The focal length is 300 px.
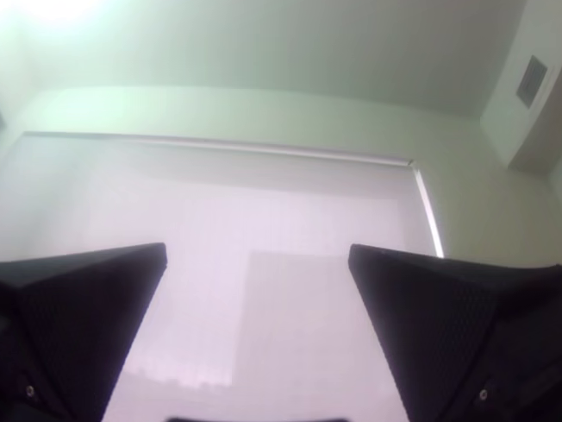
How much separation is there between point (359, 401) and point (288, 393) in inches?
7.15

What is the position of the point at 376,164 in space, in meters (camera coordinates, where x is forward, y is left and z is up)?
(1.029, -0.348, 0.162)

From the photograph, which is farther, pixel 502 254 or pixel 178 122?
pixel 178 122

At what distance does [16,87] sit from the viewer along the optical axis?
3.447ft

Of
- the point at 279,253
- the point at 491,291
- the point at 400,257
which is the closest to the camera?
the point at 491,291

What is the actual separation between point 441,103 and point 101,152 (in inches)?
59.70

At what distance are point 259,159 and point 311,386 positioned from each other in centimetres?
73.3

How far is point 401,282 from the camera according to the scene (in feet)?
0.256

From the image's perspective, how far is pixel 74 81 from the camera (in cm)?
119.8

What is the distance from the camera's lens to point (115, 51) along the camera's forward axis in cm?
107.6

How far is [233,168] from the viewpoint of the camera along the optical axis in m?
0.976

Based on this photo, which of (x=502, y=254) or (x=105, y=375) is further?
(x=502, y=254)

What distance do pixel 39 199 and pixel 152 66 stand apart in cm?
78.0

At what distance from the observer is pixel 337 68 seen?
44.33 inches

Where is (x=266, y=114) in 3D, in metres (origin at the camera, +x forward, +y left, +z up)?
(1.140, 0.055, 0.385)

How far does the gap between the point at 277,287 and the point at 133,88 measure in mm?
1159

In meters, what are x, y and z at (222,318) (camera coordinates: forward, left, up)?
(0.716, 0.144, -0.279)

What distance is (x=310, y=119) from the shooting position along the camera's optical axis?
1.135 meters

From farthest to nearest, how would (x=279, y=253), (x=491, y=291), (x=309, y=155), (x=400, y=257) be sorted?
(x=309, y=155) > (x=279, y=253) > (x=400, y=257) > (x=491, y=291)

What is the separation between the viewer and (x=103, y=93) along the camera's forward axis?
47.09 inches

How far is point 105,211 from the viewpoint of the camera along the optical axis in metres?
0.840

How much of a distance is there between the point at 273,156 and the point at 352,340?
649 millimetres

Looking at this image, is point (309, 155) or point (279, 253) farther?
point (309, 155)
